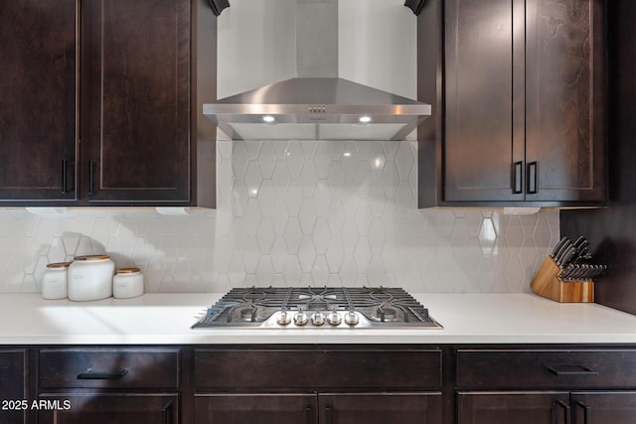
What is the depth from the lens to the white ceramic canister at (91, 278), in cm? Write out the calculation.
Edges: (67, 273), (114, 273)
True size across the line of sight ≈ 22.8 cm
Size in pixels = 114 - 67 = 47 px
Focal length ≈ 370 px
Distance from the camera = focal length · true size / size in pixels = 370 · 22.8 / 47 = 179.5 cm
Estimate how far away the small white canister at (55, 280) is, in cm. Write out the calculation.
Edges: (55, 262), (55, 299)
True size across the line of sight ≈ 18.4 cm
Size in pixels = 299 - 262 = 37 px
Distance from the camera = focal length · true size / size in pixels = 370 · 18.4 / 37 = 184.0 cm
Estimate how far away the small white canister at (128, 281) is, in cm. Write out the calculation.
Edges: (129, 267), (129, 298)
True size across the line of sight ≈ 15.7 cm
Size in pixels = 298 - 267 = 31 px
Distance from the camera = focal length · true size / size in pixels = 370 · 15.7 / 31 = 187.4 cm
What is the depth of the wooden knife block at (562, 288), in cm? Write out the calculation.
Edges: (537, 270), (592, 302)
True size across the line of sight ≈ 31.6 cm
Size in pixels = √((592 - 537)² + (302 - 270)²) = 64 px
Distance from the camera = focal length · true size / size in pixels = 370 · 31.6 / 64 = 182.7 cm
